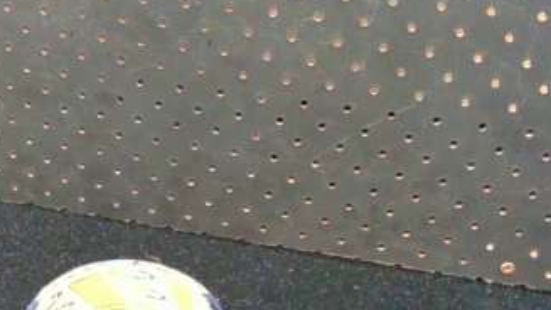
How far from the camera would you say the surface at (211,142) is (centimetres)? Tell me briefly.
The surface at (211,142) lies at roughly 35.7 centimetres from the camera.

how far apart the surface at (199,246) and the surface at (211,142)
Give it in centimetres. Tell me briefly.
Measured point to point, the surface at (199,246) and the surface at (211,142) are 7.3 centimetres apart.

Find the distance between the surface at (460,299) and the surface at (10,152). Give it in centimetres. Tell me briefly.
The Euclidean distance from the surface at (460,299) to the surface at (10,152) measures 31.5 centimetres.

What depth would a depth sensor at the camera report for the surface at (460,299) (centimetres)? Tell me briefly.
The surface at (460,299) has a depth from the camera of 36.7 centimetres.

